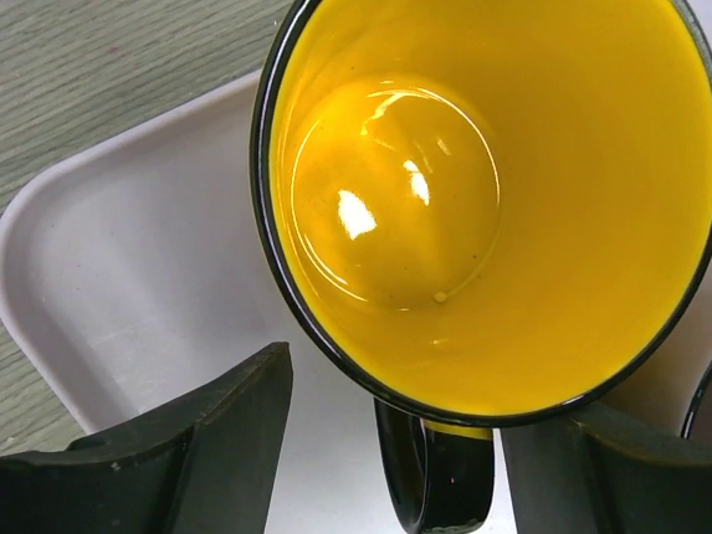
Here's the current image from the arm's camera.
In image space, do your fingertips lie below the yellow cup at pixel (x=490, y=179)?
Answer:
Yes.
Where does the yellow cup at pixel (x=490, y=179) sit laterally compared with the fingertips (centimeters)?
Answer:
Right 3.2 centimeters.
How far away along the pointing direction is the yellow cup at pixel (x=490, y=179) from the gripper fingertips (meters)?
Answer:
0.052 meters.
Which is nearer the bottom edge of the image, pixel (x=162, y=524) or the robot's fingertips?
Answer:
Pixel (x=162, y=524).
